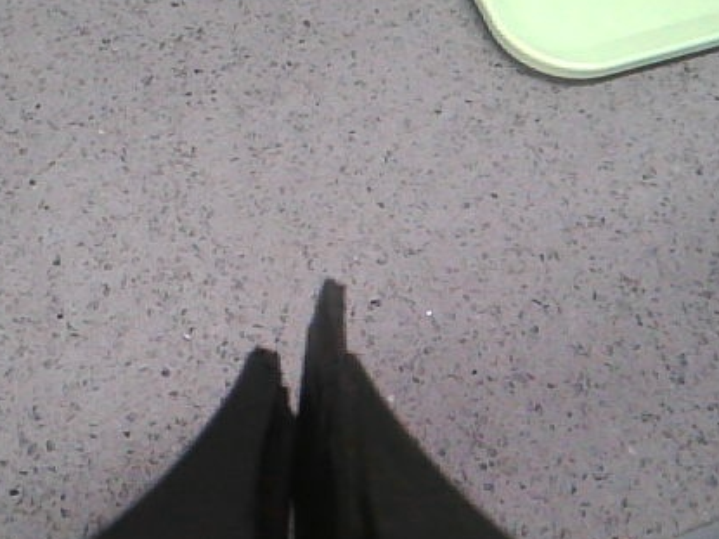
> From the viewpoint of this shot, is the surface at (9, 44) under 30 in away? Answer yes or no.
yes
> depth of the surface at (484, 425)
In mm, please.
The depth is 280 mm.
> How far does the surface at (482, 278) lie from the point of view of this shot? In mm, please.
Looks like 301 mm.
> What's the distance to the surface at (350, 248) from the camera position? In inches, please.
Its depth is about 11.9 in.
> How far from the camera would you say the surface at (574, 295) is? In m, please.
Somewhere near 0.302 m.
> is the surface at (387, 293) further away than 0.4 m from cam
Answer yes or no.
no
